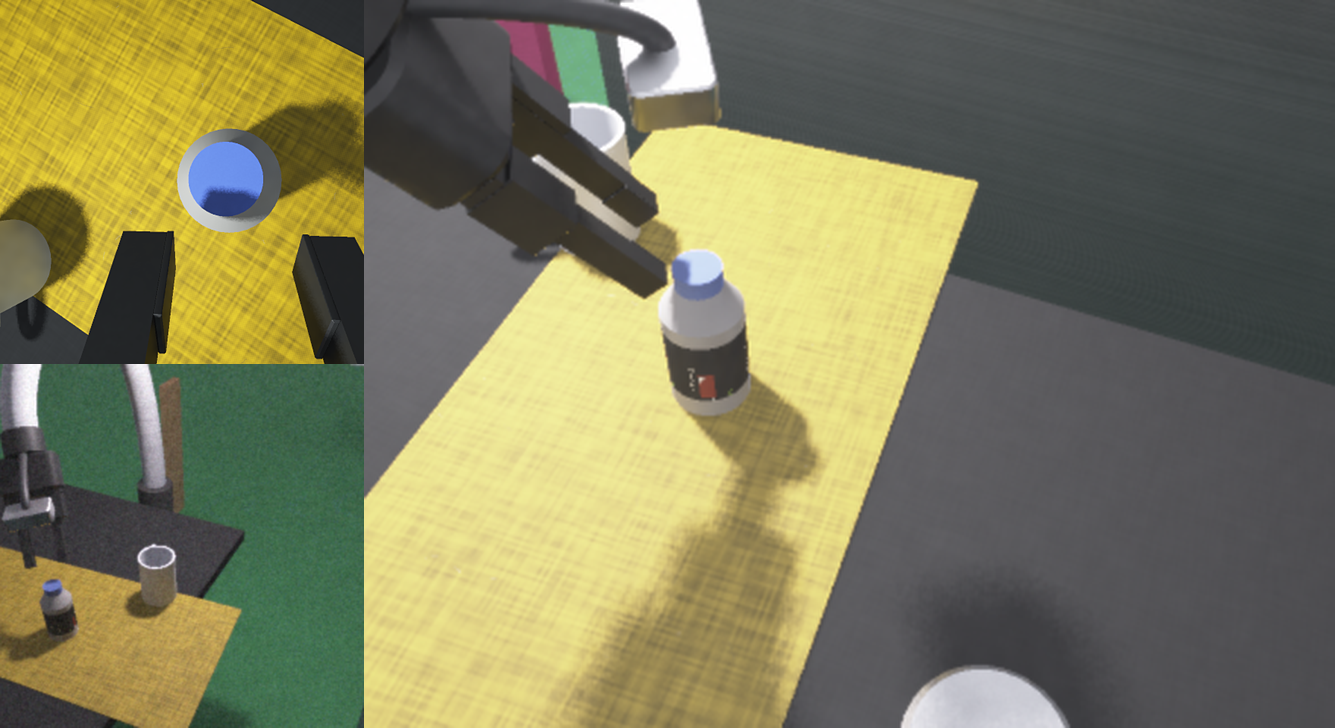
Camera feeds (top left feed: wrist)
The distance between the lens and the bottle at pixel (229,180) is 12.2 centimetres.
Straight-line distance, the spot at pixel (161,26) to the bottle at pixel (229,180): 17.1 centimetres.
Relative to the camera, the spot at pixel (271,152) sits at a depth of 14.8 centimetres.
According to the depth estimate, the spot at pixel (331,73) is 21.4 centimetres from the camera.
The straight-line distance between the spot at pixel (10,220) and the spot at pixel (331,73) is 27.0 centimetres.
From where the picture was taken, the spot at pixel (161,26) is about 23.8 centimetres away.
